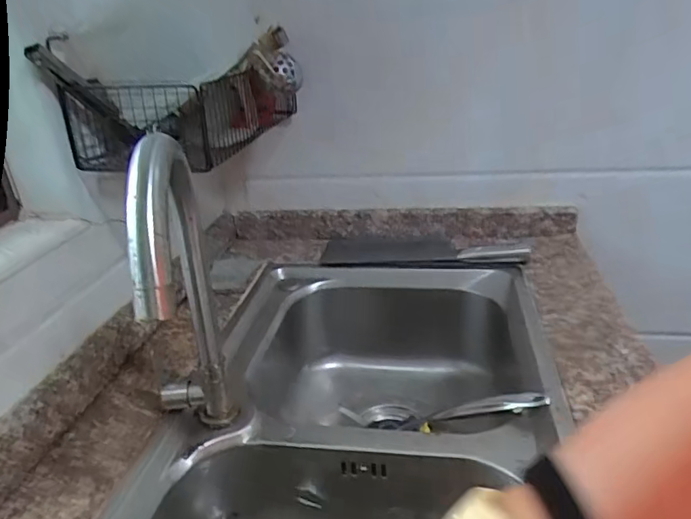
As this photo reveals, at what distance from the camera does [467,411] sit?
0.57m

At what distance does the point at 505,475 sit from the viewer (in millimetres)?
477

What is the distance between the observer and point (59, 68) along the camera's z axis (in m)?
0.50

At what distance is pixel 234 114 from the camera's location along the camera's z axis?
663 millimetres

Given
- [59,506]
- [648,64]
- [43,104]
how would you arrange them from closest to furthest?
[59,506]
[43,104]
[648,64]

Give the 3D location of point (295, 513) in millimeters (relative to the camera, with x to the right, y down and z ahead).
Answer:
(-51, 261, 530)

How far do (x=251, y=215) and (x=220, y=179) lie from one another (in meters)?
0.09

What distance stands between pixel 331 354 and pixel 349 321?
0.06m

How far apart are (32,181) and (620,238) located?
841 mm

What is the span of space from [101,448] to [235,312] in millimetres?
256

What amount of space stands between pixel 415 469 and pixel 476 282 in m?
0.34

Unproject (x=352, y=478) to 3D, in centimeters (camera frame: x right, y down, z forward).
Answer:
(0.7, 22.1, 52.2)

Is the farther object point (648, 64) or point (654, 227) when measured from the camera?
point (654, 227)

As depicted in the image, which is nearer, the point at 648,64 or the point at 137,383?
the point at 137,383

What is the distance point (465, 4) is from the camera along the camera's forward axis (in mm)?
768

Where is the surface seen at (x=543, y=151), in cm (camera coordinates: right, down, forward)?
(31.3, -17.0, 81.5)

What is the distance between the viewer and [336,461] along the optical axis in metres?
0.52

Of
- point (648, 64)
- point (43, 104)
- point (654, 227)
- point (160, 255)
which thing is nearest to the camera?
point (160, 255)

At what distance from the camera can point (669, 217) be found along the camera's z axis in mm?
835

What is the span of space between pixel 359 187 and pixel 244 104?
309 mm

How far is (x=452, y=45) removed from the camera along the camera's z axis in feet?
2.85

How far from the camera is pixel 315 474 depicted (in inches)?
20.71

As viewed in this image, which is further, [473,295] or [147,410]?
[473,295]
